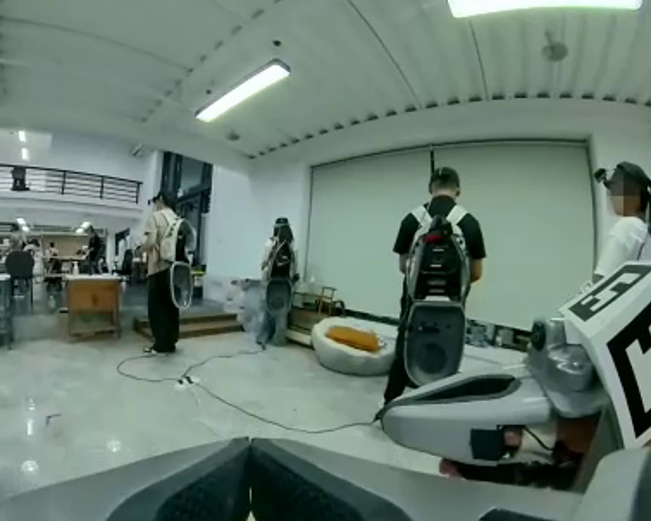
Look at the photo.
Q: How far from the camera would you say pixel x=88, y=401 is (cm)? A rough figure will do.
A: 104 cm
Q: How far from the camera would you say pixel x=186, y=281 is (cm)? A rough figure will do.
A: 221 cm
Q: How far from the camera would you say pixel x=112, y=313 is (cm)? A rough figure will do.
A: 237 cm
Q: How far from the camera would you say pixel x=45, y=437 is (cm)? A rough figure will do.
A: 61 cm
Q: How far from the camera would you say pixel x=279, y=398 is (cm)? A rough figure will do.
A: 172 cm
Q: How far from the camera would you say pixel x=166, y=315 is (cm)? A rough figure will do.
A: 214 cm
